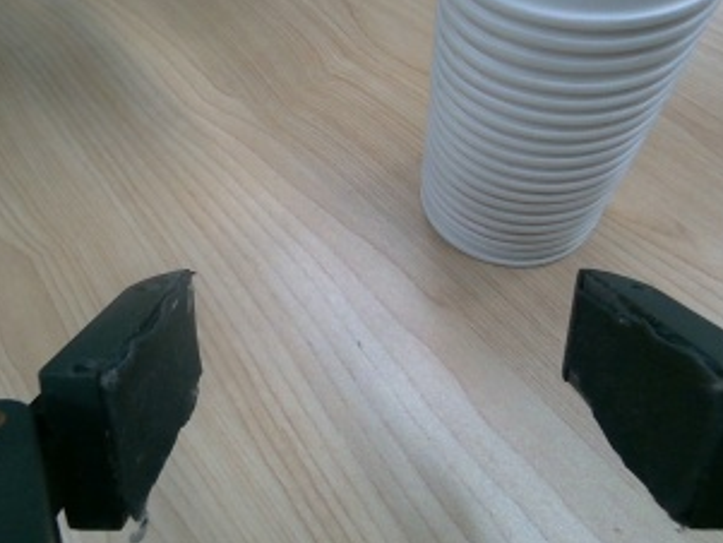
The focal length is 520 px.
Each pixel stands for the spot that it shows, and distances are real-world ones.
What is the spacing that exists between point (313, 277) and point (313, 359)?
0.112 feet

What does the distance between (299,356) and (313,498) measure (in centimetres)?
4.8

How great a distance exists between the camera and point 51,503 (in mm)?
54

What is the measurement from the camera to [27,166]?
0.24 meters

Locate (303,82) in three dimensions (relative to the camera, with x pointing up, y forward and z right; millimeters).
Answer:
(97, 268, -30)

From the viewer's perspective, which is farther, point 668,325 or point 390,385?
point 390,385

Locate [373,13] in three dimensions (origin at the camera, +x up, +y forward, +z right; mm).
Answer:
(148, 299, 7)

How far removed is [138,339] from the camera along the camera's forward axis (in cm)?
7.2

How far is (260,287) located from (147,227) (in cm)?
6.1

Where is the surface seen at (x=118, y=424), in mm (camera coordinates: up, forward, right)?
(-20, 66, -31)

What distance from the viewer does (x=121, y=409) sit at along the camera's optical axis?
2.60 inches

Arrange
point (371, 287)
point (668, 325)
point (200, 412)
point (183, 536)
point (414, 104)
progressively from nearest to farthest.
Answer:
point (668, 325), point (183, 536), point (200, 412), point (371, 287), point (414, 104)

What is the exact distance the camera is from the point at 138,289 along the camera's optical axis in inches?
3.47

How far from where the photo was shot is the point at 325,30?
292 mm

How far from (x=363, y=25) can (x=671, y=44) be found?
0.20 metres

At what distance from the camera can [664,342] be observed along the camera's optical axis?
0.246 ft

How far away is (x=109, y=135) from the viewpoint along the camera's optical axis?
25.1 centimetres

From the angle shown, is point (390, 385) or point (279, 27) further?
point (279, 27)

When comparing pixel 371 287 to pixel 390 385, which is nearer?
pixel 390 385

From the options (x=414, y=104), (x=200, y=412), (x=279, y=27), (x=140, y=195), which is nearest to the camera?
(x=200, y=412)

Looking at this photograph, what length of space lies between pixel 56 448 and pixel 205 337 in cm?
12.5

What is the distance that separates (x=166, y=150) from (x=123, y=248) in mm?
58

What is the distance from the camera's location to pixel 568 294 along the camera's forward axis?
0.20 metres
